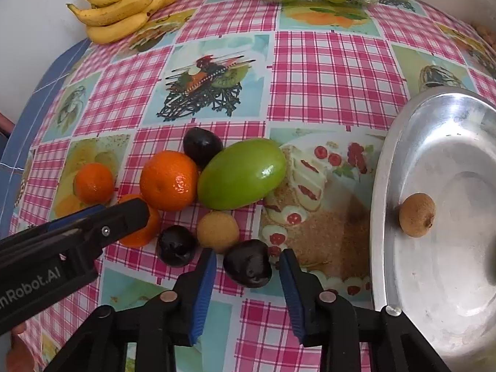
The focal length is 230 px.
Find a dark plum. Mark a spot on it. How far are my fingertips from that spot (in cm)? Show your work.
Where the fingertips would meet: pixel (247, 256), depth: about 12.9 cm
Dark plum: pixel (247, 268), depth: about 11.6 cm
Forward = object depth - fingertip depth = 11.6 - 12.9 = -1.3 cm
Right of the fingertips: about 0.0 cm
Down from the fingertips: about 0.3 cm
Total distance = sqrt(forward^2 + right^2 + down^2) = sqrt((-1.3)^2 + 0.0^2 + 0.3^2) = 1.3 cm
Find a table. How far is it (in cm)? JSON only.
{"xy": [332, 58], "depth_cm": 16.8}
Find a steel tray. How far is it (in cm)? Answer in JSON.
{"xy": [424, 113], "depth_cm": 11.0}
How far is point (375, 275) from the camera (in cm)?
8.8
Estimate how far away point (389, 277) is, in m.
0.103
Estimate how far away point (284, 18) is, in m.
0.199
